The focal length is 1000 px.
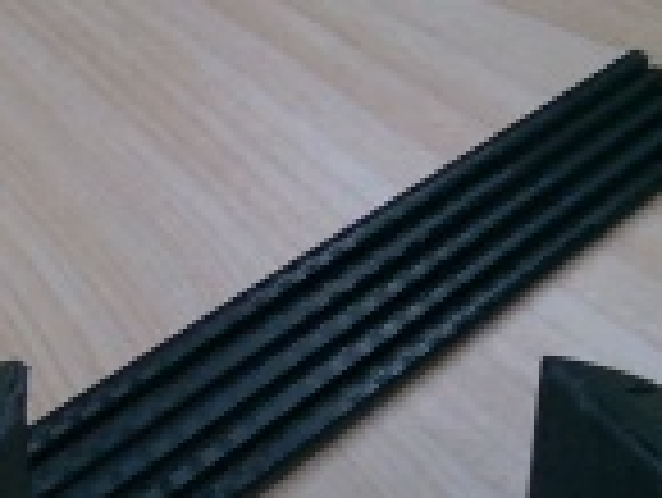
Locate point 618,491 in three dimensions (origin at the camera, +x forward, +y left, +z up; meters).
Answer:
(0.083, -0.023, -0.020)

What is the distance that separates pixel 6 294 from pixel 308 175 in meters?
0.053

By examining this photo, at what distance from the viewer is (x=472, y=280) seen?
0.152 meters

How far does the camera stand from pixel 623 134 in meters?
0.170

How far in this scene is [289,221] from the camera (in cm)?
16.2

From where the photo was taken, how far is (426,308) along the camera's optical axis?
0.487 feet

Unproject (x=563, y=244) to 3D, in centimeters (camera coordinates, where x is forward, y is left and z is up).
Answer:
(15.7, -3.4, 0.0)

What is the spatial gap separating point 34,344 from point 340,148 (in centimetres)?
6.1

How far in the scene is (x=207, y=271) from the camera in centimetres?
15.6

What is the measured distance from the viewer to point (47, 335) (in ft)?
0.483

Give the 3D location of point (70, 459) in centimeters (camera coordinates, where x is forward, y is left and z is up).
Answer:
(13.1, 3.6, -2.9)

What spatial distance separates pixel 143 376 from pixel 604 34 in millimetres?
106

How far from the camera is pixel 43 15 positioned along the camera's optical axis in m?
0.193

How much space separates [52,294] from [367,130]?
0.199 feet

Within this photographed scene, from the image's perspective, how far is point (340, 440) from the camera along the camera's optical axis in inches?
5.43

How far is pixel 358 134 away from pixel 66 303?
2.27 inches

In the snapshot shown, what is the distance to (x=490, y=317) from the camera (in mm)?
151
